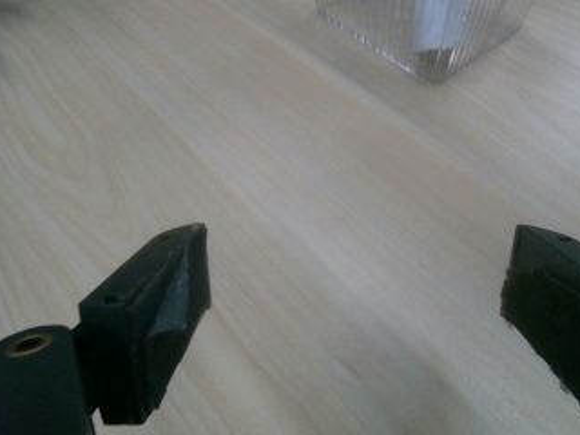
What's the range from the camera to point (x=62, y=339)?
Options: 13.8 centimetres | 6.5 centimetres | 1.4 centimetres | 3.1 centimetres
6.5 centimetres
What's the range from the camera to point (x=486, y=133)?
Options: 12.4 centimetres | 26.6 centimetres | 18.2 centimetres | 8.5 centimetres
18.2 centimetres
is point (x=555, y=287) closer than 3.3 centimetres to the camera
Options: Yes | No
No
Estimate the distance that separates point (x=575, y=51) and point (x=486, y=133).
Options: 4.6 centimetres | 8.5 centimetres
8.5 centimetres
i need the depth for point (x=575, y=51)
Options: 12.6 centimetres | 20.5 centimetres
20.5 centimetres
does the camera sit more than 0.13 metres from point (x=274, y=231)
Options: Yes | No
Yes
